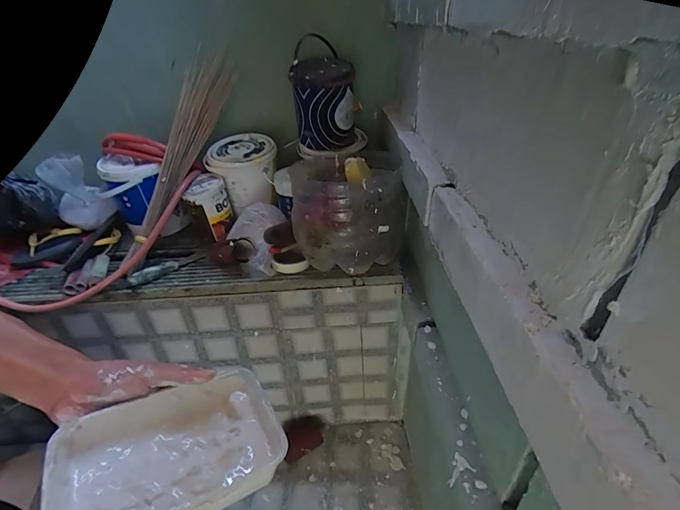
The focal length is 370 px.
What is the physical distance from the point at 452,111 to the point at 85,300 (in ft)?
2.726

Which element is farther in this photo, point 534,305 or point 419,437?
point 419,437

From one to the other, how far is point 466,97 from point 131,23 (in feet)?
2.912

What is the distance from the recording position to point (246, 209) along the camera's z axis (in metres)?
0.856

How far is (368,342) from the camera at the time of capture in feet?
2.977

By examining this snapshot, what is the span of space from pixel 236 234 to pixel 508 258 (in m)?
0.620

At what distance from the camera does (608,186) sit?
0.233 meters

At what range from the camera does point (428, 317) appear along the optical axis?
70.6 centimetres

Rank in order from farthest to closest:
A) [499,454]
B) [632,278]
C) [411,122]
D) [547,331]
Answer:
[411,122] > [499,454] > [547,331] > [632,278]

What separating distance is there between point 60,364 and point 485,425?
1.677 feet

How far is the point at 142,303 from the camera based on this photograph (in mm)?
814

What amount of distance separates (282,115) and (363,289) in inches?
18.76

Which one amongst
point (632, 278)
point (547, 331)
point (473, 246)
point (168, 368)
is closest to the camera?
point (632, 278)

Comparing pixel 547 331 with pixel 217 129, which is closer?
pixel 547 331

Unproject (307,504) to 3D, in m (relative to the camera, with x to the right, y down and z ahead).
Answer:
(-0.082, 0.623, 0.916)

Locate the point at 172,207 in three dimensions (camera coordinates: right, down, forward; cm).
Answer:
(-39.4, -11.2, 86.2)

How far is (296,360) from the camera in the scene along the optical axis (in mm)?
926

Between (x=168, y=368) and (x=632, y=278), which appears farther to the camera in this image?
(x=168, y=368)

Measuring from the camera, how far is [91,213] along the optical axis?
95.1 cm

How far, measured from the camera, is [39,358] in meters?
0.323

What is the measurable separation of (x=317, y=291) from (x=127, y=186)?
1.675ft

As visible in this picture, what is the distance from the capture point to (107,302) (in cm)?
79.0

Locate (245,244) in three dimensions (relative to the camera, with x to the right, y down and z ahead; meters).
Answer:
(-0.214, -0.024, 0.830)
